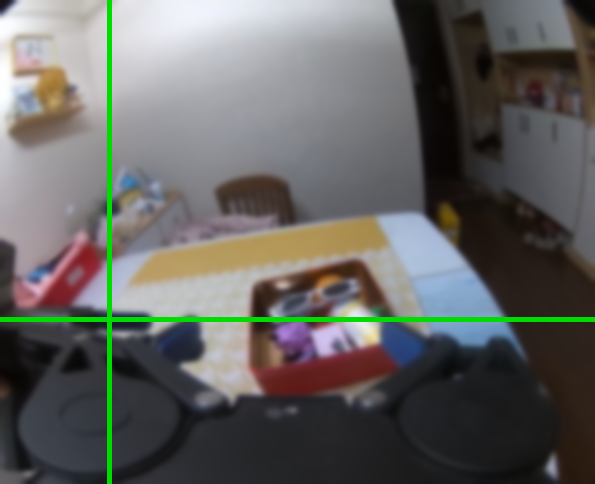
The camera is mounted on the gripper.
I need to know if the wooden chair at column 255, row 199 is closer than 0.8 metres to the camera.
No.

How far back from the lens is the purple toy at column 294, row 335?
0.3 metres.

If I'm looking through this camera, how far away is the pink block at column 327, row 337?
0.3 metres.

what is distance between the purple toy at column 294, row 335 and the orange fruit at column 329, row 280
0.1 metres.

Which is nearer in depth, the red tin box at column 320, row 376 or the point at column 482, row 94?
The red tin box at column 320, row 376.

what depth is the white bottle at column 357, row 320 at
0.3 metres.

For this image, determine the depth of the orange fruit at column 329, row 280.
0.4 metres.

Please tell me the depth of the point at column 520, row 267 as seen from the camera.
1.3 metres.

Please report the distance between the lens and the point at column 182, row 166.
1.3 metres.

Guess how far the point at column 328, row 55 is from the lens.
1.0 metres.

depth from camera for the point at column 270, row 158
1.3 metres.

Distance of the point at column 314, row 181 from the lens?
1.4 metres.

